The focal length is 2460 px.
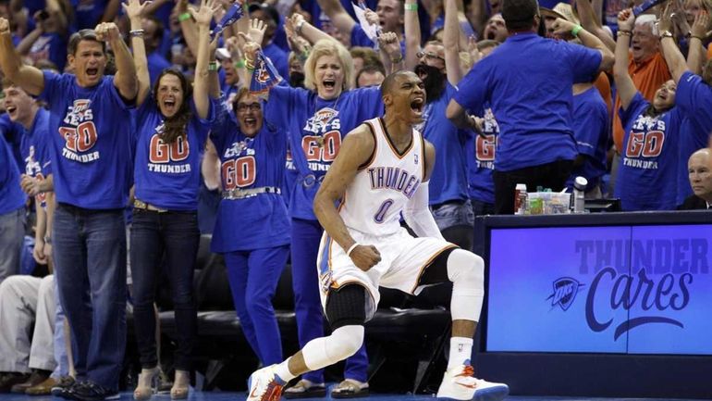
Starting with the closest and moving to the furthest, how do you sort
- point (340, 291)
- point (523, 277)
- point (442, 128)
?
point (340, 291) < point (523, 277) < point (442, 128)

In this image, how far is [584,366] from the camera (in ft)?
49.0

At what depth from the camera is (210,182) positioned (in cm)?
2080

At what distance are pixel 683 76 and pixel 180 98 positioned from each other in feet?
12.2

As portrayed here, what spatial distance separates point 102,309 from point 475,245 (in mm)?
3058

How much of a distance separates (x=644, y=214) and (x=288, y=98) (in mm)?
3535

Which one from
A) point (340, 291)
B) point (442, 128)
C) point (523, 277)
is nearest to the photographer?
point (340, 291)

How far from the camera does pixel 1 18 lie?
17.2 meters

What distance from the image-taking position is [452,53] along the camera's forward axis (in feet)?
57.8

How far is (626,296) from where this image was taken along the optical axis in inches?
586

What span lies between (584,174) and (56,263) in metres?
3.89

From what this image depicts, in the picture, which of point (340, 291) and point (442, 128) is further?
point (442, 128)

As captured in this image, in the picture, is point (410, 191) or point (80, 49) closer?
point (410, 191)

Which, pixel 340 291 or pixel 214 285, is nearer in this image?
pixel 340 291

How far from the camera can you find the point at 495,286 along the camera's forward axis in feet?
51.3

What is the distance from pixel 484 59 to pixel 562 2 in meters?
5.51

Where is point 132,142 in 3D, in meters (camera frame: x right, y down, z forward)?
(-1.64, -0.43, 18.09)

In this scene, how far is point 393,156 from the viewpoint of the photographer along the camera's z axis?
13.6m

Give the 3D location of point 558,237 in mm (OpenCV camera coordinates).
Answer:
(1264, 230, 15305)

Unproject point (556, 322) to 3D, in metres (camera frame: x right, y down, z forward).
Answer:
(1.25, 0.76, 15.29)

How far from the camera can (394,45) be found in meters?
17.4

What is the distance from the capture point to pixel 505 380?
15.4 m

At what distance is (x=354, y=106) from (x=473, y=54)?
6.65 feet
